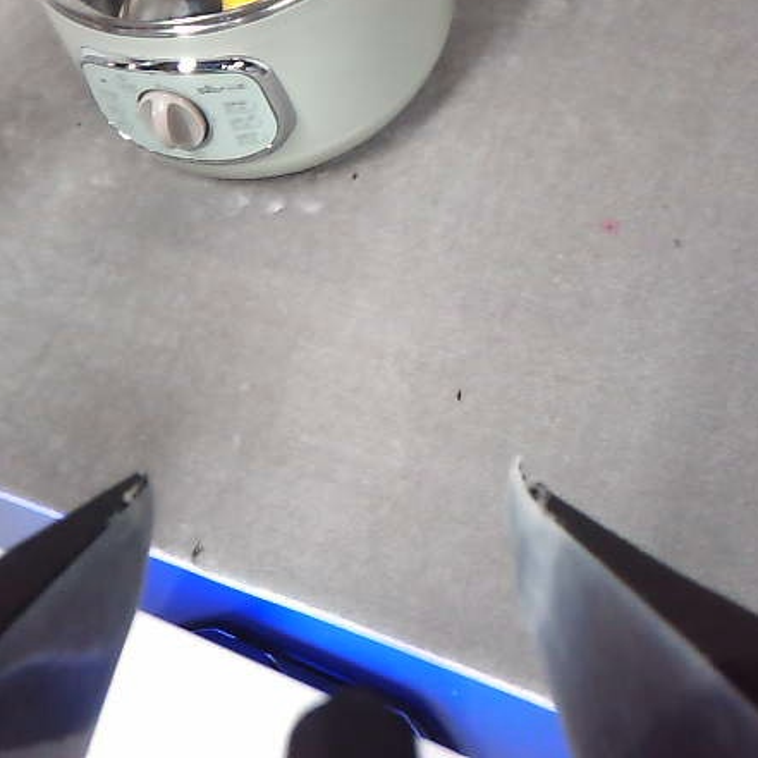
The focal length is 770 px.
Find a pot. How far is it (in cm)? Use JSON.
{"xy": [243, 52], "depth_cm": 38.9}
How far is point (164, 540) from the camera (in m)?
0.412
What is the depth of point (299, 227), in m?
0.481
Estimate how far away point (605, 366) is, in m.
0.404
